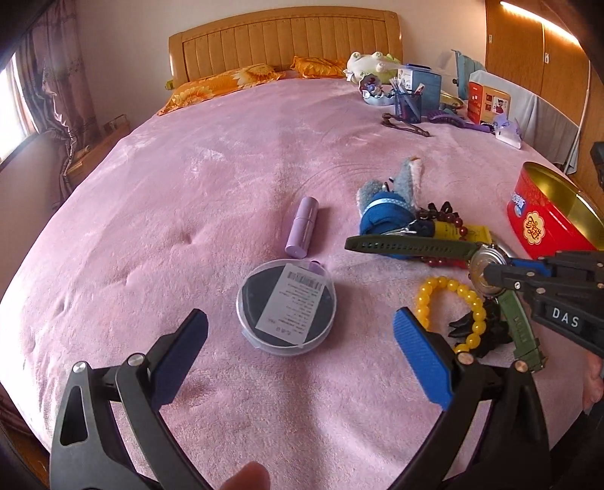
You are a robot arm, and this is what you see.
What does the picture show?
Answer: It shows a bed with a pink cover and a wooden headboard, with various small objects lying on it and black gripper parts in the foreground.
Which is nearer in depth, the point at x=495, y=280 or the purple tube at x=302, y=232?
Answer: Closer: the point at x=495, y=280
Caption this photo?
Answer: Gripper jaws reach over a bed scattered with small items.
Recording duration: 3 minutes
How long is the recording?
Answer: The recording is 3 minutes long.
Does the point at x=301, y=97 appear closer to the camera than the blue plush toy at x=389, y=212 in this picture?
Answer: No.
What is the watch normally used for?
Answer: It is normally worn on the wrist to tell the time.
